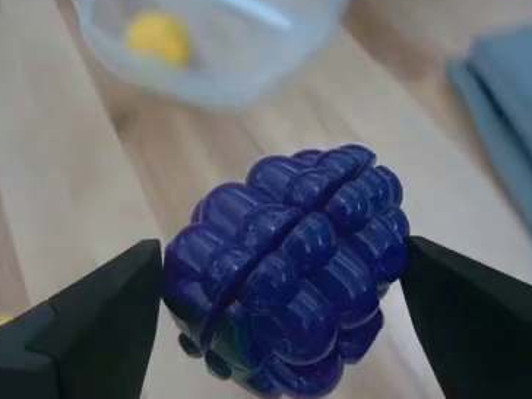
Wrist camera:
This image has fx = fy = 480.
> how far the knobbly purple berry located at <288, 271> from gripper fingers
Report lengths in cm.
About 1.6 cm.
